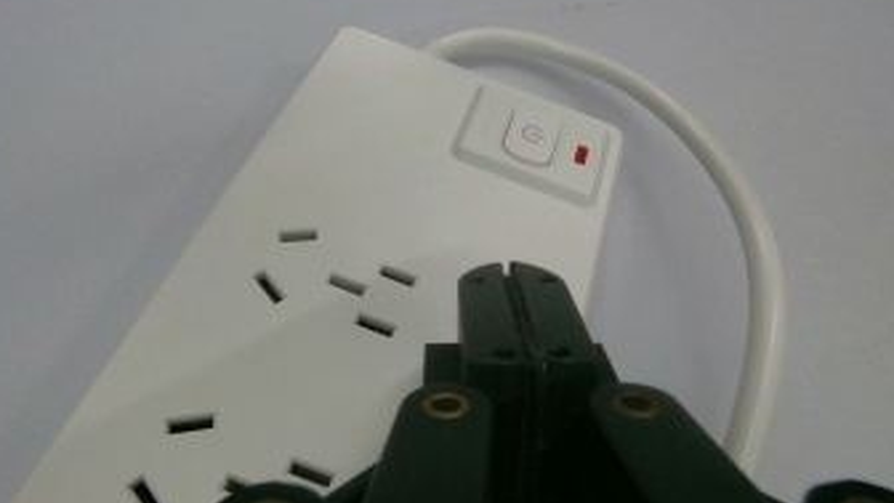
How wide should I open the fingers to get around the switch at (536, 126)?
0.5 in
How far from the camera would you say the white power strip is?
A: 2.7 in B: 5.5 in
B: 5.5 in
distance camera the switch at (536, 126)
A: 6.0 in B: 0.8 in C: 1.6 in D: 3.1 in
A: 6.0 in
